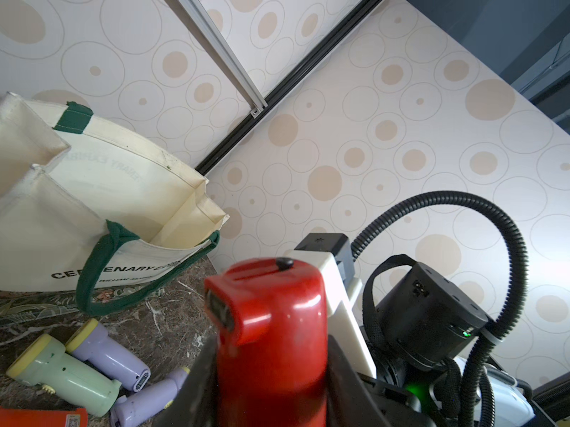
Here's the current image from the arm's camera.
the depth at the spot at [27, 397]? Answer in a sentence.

That's 25.4 centimetres.

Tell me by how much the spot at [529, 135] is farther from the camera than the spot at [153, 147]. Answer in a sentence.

Depth difference is 22.8 centimetres.

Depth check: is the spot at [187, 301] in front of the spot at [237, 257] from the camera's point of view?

Yes

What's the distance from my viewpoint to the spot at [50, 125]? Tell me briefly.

About 26.3 centimetres from the camera.

